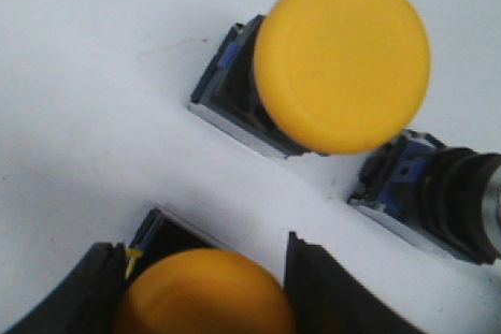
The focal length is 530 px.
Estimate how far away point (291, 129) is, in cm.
10.8
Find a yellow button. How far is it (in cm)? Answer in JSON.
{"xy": [342, 48], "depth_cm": 10.8}
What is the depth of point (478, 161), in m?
0.144
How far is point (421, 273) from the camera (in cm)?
19.6
